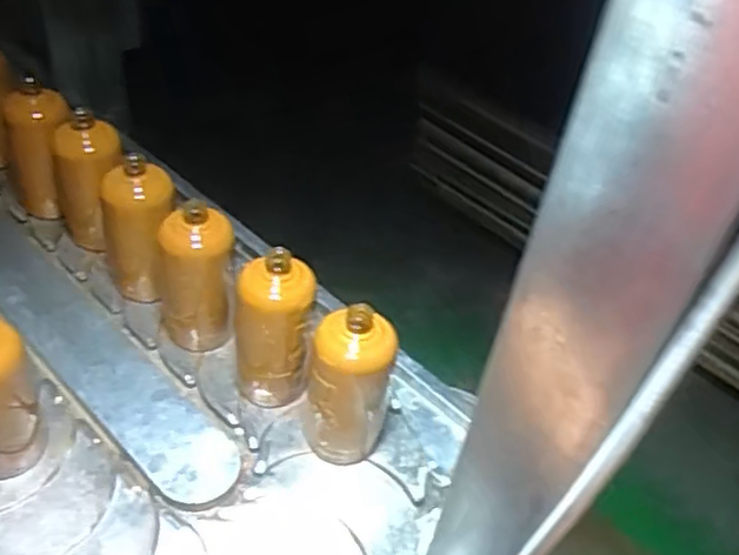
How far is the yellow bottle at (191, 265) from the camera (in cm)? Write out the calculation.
Edge pixels: (194, 199), (193, 351)
Actual size ~ 17.4 cm
Size in the image = sqrt((194 - 193)**2 + (351 - 199)**2) = 152 px
Focal length ~ 760 px
Depth = focal length * actual size / size in the image = 760 * 17.4 / 152 = 87.0 cm
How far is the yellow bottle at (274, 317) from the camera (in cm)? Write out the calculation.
Edge pixels: (276, 246), (271, 408)
Actual size ~ 17.3 cm
Size in the image = sqrt((276 - 271)**2 + (408 - 246)**2) = 162 px
Depth = focal length * actual size / size in the image = 760 * 17.3 / 162 = 81.2 cm
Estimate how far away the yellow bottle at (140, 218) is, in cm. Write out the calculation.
Edge pixels: (142, 156), (120, 292)
Actual size ~ 16.7 cm
Size in the image = sqrt((142 - 120)**2 + (292 - 156)**2) = 138 px
Depth = focal length * actual size / size in the image = 760 * 16.7 / 138 = 92.0 cm
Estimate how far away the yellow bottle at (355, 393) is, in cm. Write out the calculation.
Edge pixels: (364, 303), (333, 463)
Actual size ~ 16.7 cm
Size in the image = sqrt((364 - 333)**2 + (463 - 303)**2) = 163 px
Depth = focal length * actual size / size in the image = 760 * 16.7 / 163 = 77.9 cm
